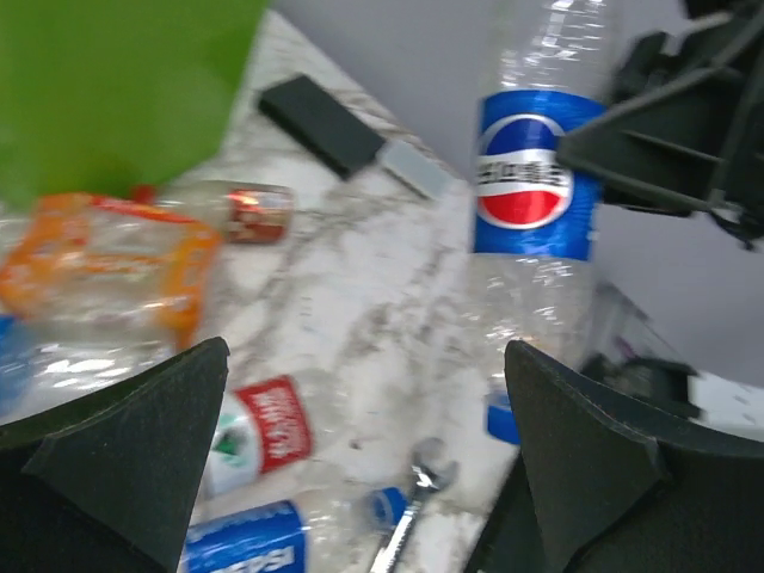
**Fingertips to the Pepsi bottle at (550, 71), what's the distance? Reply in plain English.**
Straight-line range from the fingertips to the Pepsi bottle at (550, 71): 16.4 centimetres.

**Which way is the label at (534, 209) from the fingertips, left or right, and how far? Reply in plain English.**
The side offset from the fingertips to the label at (534, 209) works out to 7.5 centimetres right.

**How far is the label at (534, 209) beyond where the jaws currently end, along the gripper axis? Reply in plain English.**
To be level with the label at (534, 209), the gripper must still advance 8.6 centimetres.

